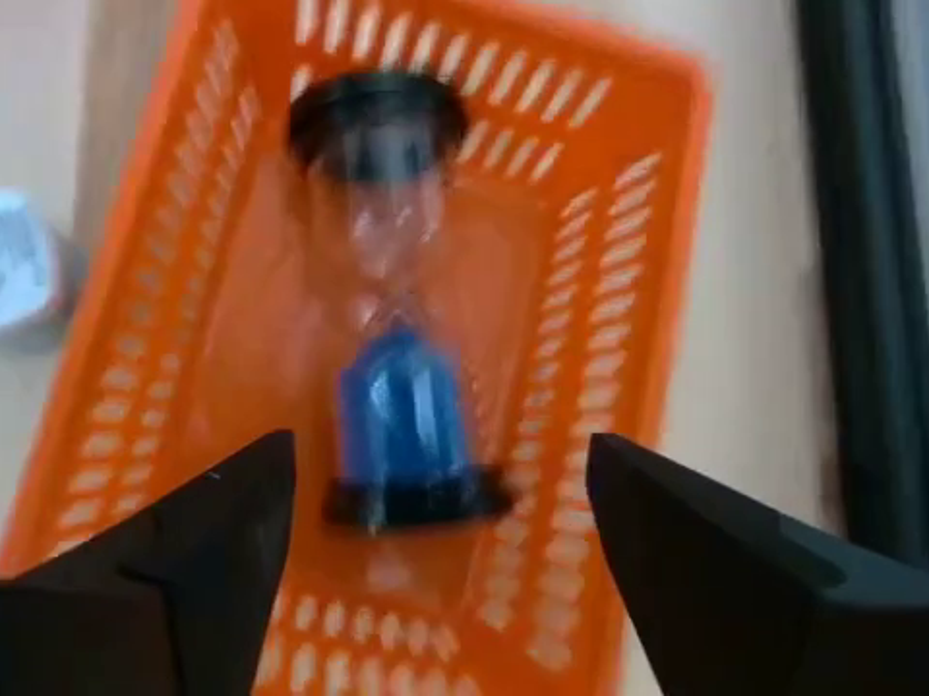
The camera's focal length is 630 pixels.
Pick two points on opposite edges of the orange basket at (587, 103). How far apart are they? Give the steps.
Real span: about 11.1 cm
Opposite edges: (86, 295), (663, 396)
Span in pixels = sqrt((663 - 86)^2 + (396 - 295)^2) = 586 px
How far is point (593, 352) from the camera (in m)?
0.15
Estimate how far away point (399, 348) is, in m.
0.15
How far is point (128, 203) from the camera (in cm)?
11.4
